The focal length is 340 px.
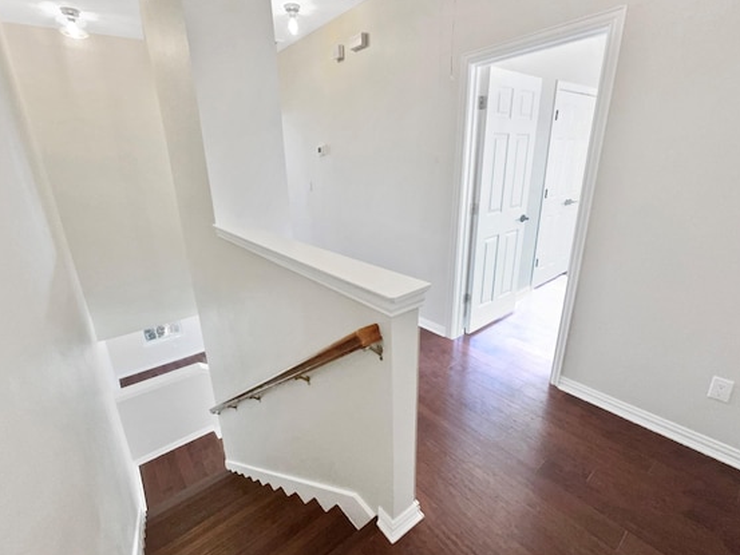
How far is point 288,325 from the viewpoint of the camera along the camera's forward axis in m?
1.57

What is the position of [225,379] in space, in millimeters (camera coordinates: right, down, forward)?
(-1126, 784, 2624)

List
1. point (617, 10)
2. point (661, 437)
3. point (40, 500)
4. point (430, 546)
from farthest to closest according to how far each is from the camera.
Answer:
1. point (661, 437)
2. point (617, 10)
3. point (430, 546)
4. point (40, 500)

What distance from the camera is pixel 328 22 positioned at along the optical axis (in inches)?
123

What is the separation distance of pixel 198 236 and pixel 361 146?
169 cm

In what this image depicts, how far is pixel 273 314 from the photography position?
5.49 ft

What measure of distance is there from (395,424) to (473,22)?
2.37 meters

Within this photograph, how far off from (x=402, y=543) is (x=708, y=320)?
1.71 metres

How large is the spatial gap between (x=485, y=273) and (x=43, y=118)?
4.27 meters

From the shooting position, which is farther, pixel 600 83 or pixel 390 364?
pixel 600 83

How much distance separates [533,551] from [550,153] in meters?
3.09

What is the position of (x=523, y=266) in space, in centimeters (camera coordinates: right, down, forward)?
(153, -11, 356)

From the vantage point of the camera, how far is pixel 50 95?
302 cm

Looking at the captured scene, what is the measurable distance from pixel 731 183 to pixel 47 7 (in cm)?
450

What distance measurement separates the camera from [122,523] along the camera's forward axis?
167cm

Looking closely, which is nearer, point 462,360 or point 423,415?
point 423,415

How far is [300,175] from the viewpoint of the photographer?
4.22 metres

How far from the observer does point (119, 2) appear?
2508 mm

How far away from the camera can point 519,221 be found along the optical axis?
3.12 m

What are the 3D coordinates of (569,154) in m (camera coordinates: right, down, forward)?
(1.97, -1.23, 3.53)

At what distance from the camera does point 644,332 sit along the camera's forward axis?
192 centimetres

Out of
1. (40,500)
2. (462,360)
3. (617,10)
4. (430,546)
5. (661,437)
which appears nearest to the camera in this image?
(40,500)

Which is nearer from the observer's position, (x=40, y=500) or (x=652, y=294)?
(x=40, y=500)
